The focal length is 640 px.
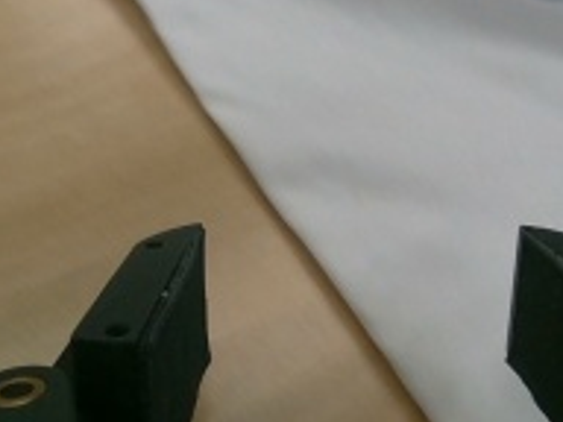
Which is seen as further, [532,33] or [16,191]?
[532,33]

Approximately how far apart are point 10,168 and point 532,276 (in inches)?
4.23

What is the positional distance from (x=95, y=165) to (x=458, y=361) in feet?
0.287

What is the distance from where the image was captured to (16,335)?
11.9cm

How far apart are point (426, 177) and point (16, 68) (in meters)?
0.100

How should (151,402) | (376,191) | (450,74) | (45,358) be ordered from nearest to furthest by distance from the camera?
1. (151,402)
2. (45,358)
3. (376,191)
4. (450,74)

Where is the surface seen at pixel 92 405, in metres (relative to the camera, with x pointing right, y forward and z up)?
(-0.021, 0.070, -0.022)

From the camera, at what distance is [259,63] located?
0.162 metres

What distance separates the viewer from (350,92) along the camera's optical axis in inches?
6.29

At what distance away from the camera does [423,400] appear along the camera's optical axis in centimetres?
12.0

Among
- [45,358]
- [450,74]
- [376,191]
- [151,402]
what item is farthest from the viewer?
[450,74]

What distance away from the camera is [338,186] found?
5.69 inches

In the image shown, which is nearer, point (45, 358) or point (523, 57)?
point (45, 358)

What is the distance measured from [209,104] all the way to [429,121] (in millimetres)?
54

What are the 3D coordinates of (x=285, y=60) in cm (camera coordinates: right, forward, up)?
(0.1, 16.4, 3.8)

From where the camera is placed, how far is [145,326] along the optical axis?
0.072 metres

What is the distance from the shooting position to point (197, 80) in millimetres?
157

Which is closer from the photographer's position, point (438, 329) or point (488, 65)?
point (438, 329)

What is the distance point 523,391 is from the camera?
122 millimetres

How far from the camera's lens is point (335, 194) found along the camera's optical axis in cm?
14.3

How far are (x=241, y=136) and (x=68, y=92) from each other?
42mm

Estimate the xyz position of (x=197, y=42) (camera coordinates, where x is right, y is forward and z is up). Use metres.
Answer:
(-0.021, 0.164, 0.043)
